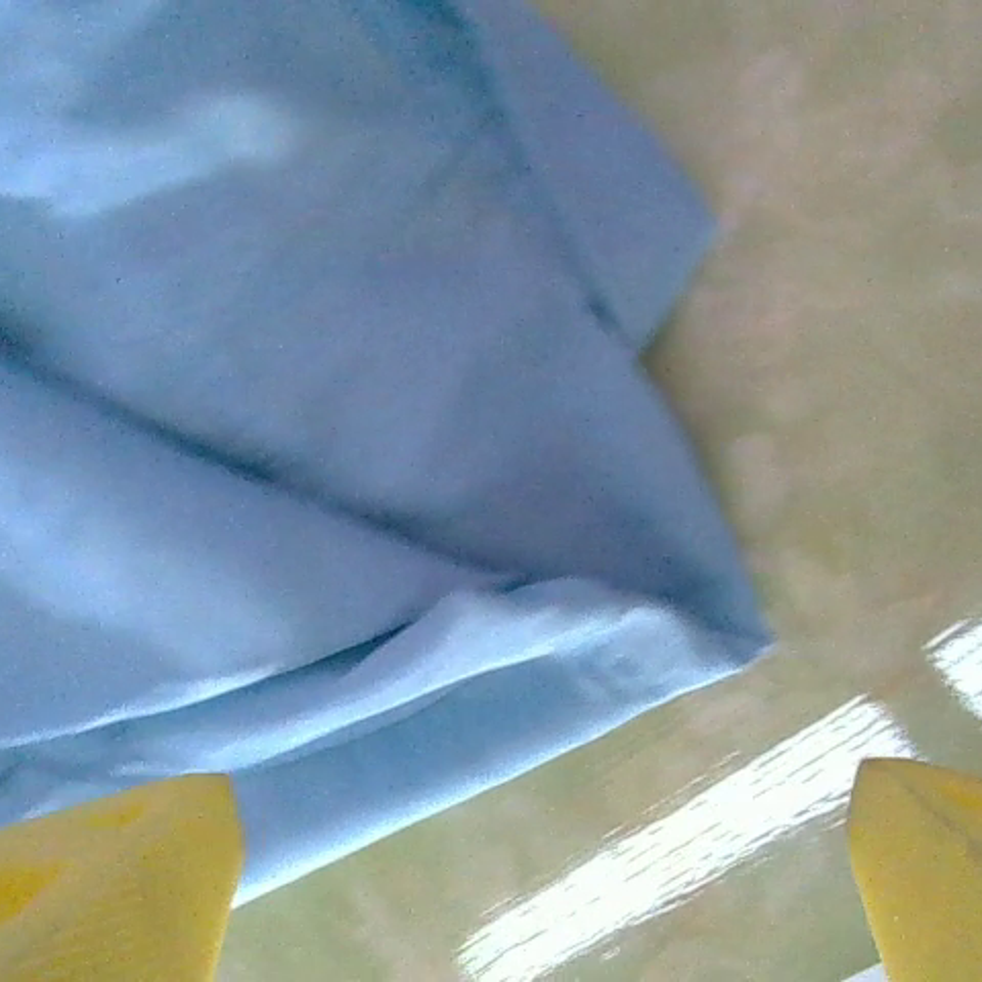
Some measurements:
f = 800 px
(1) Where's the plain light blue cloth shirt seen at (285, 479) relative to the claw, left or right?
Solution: left
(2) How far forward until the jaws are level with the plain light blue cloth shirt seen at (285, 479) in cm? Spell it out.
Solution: thirteen centimetres
